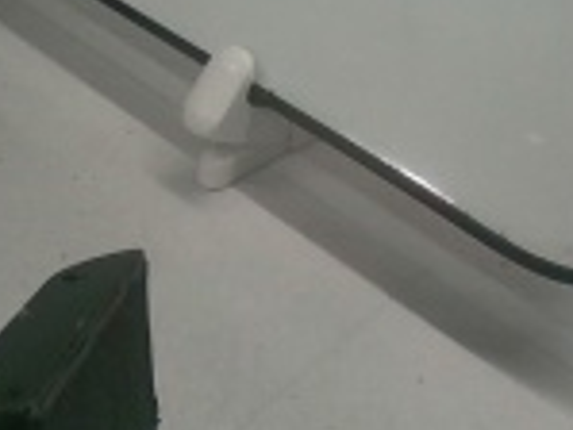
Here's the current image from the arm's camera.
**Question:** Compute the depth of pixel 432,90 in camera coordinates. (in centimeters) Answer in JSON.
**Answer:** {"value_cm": 17.9}

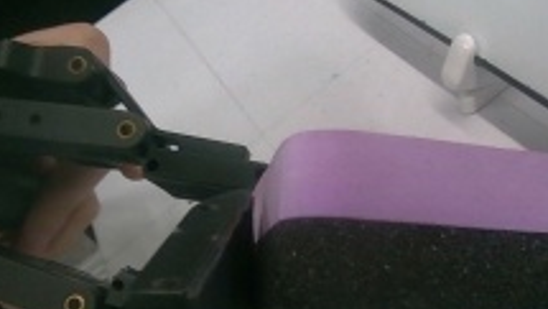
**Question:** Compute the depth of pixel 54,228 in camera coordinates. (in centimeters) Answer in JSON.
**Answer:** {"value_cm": 18.7}

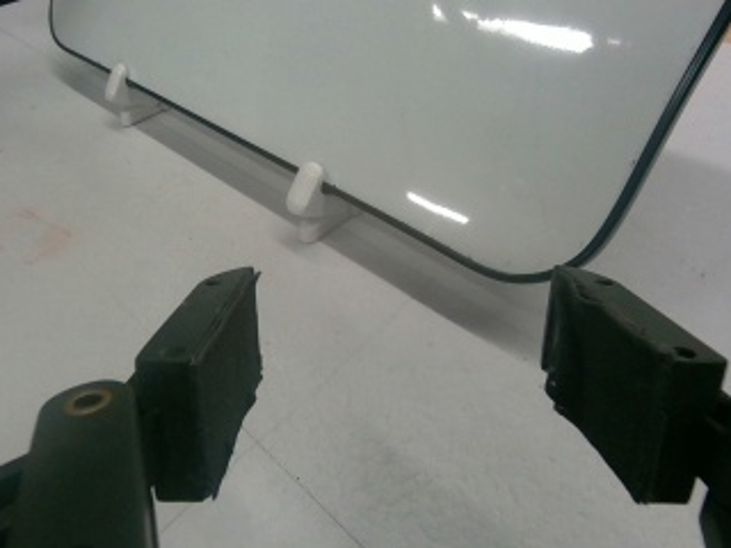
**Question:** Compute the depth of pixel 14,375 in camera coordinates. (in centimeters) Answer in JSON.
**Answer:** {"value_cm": 18.3}

